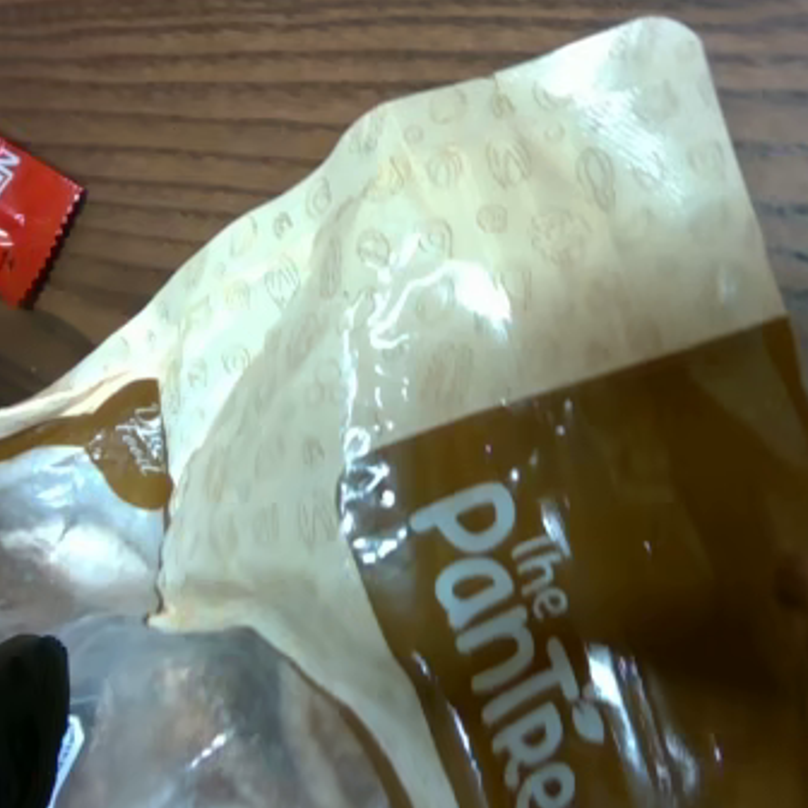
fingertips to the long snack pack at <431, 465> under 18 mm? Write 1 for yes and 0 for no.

0

